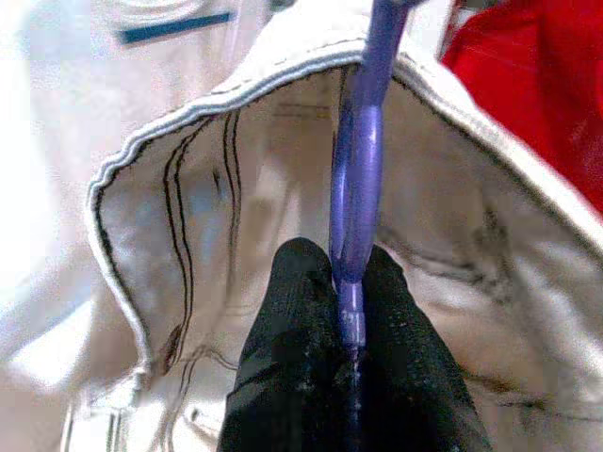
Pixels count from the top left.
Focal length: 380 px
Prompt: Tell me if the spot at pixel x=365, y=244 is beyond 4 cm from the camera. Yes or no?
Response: Yes.

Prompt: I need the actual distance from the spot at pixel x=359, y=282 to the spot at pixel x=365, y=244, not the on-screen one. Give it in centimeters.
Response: 0.9 cm.

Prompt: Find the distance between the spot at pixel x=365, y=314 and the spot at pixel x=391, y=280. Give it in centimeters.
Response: 1.0 cm.

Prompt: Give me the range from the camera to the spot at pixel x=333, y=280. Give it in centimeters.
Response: 7.3 cm.

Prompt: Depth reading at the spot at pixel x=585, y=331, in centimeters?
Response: 8.6 cm.

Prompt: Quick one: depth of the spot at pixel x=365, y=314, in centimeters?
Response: 6.8 cm.

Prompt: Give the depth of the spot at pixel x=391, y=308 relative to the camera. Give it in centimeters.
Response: 6.8 cm.

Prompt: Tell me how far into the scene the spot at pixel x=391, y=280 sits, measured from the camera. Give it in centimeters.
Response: 7.4 cm.

